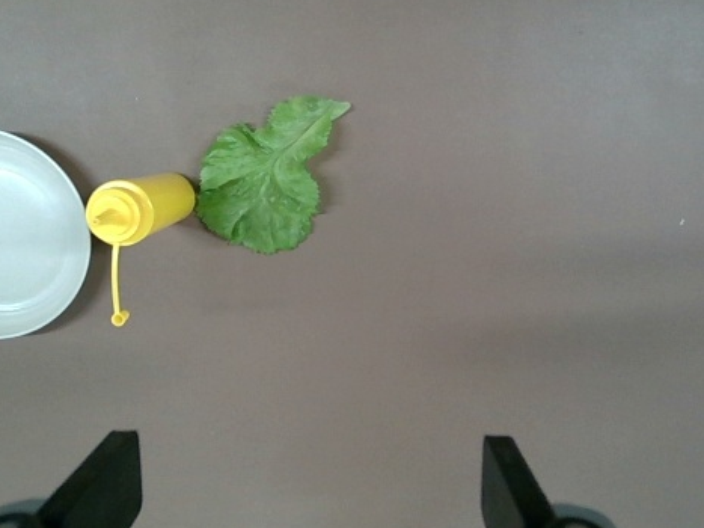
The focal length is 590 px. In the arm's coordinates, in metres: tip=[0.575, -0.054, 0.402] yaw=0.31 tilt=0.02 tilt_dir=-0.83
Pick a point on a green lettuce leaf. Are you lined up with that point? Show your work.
Green lettuce leaf: pixel (258, 199)
Going straight down, the gripper lands at: (337, 244)
Error right in the image ~ -0.072 m
Error up in the image ~ 0.044 m
Image right, in the arm's axes = (cos(yaw), sin(yaw)) = (cos(0.31), sin(0.31)) = (0.952, 0.305)
Image up, in the arm's axes = (-sin(yaw), cos(yaw)) = (-0.305, 0.952)
Move = error right * image right + error up * image up = -0.072 * (0.952, 0.305) + 0.044 * (-0.305, 0.952) = (-0.082, 0.020) m
Target = tip + move = (0.575, -0.054) + (-0.082, 0.020) = (0.493, -0.034) m
Length of the move = sqrt((-0.082)**2 + 0.020**2) = 0.084 m
Lined up (within 0.02 m)? 0.084 >= 0.02, so no
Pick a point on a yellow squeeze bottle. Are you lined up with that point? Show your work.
Yellow squeeze bottle: pixel (128, 210)
Going straight down, the gripper lands at: (337, 244)
Error right in the image ~ -0.142 m
Error up in the image ~ 0.048 m
Image right, in the arm's axes = (cos(yaw), sin(yaw)) = (cos(0.31), sin(0.31)) = (0.952, 0.305)
Image up, in the arm's axes = (-sin(yaw), cos(yaw)) = (-0.305, 0.952)
Move = error right * image right + error up * image up = -0.142 * (0.952, 0.305) + 0.048 * (-0.305, 0.952) = (-0.150, 0.002) m
Target = tip + move = (0.575, -0.054) + (-0.150, 0.002) = (0.425, -0.052) m
Length of the move = sqrt((-0.150)**2 + 0.002**2) = 0.150 m
Lined up (within 0.02 m)? 0.150 >= 0.02, so no
